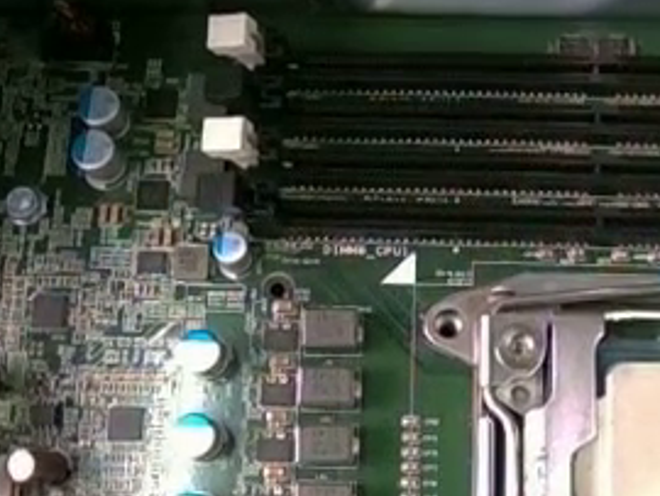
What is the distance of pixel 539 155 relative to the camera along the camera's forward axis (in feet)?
0.599

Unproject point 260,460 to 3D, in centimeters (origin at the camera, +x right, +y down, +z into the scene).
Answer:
(-1.2, 3.9, 17.4)

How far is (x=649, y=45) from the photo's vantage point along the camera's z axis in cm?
18.9

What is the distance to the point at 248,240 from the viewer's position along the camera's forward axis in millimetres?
182

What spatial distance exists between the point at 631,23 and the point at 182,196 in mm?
94

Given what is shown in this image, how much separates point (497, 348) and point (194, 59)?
0.275 feet

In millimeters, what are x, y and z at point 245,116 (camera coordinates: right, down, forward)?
(-15, -24, 179)

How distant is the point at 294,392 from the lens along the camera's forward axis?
176 mm

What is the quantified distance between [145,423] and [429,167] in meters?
0.071

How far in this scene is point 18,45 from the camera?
20.2 centimetres

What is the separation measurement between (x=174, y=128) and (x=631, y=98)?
0.089 meters

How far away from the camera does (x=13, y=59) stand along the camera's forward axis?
201 mm

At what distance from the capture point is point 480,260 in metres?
0.181

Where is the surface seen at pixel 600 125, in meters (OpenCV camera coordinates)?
(0.051, -0.023, 0.183)

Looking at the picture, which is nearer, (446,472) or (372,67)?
(446,472)

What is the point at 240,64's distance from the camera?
178 millimetres

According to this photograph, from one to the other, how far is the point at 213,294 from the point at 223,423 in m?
0.025

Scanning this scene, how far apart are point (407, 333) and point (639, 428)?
0.045 meters

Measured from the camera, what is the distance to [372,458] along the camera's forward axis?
17.3cm
